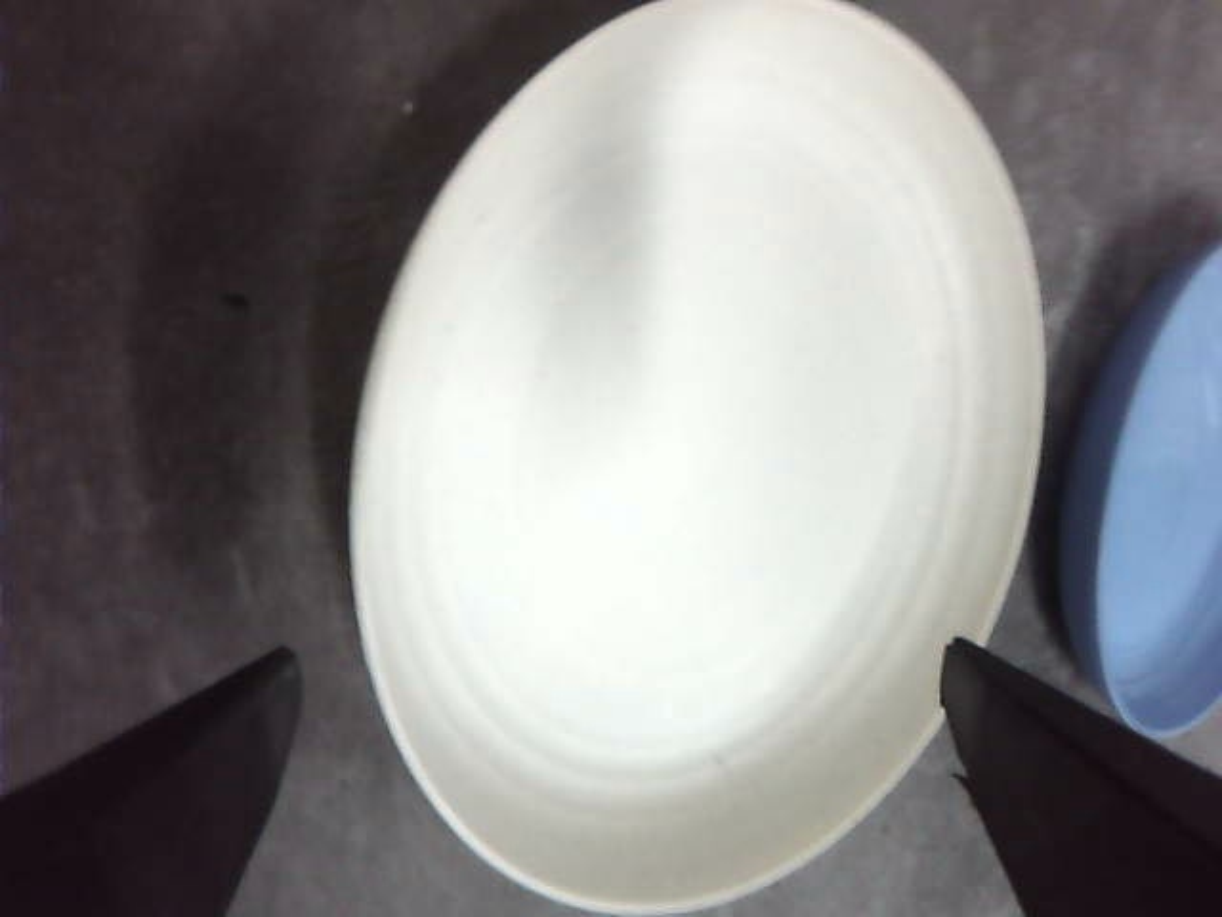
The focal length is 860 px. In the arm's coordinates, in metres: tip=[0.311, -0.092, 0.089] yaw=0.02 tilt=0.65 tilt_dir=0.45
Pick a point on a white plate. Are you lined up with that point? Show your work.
White plate: pixel (697, 444)
Going straight down, the gripper lands at: (451, 581)
Error right in the picture ≈ 0.068 m
Error up in the picture ≈ 0.024 m
Picture right, in the arm's axes = (cos(yaw), sin(yaw)) = (cos(0.02), sin(0.02)) = (1.000, 0.020)
Picture up, in the arm's axes = (-sin(yaw), cos(yaw)) = (-0.020, 1.000)
Move = error right · picture right + error up · picture up = 0.068 · (1.000, 0.020) + 0.024 · (-0.020, 1.000) = (0.068, 0.025) m
Goal = tip + move = (0.311, -0.092) + (0.068, 0.025) = (0.379, -0.067) m
Distance to move = √(0.068² + 0.025²) = 0.072 m
Lined up (within 0.02 m)? 0.072 ≥ 0.02, so no
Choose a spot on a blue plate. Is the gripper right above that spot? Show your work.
Blue plate: pixel (1142, 495)
Going straight down, the gripper lands at: (451, 581)
Error right in the picture ≈ 0.299 m
Error up in the picture ≈ -0.010 m, after correcting for the viewing angle (in raw pixels, the point is above the landing spot)
Picture right, in the arm's axes = (cos(yaw), sin(yaw)) = (cos(0.02), sin(0.02)) = (1.000, 0.020)
Picture up, in the arm's axes = (-sin(yaw), cos(yaw)) = (-0.020, 1.000)
Move = error right · picture right + error up · picture up = 0.299 · (1.000, 0.020) + (-0.010) · (-0.020, 1.000) = (0.299, -0.004) m
Goal = tip + move = (0.311, -0.092) + (0.299, -0.004) = (0.610, -0.096) m
Distance to move = √(0.299² + (-0.004)²) = 0.299 m
Lined up (within 0.02 m)? 0.299 ≥ 0.02, so no
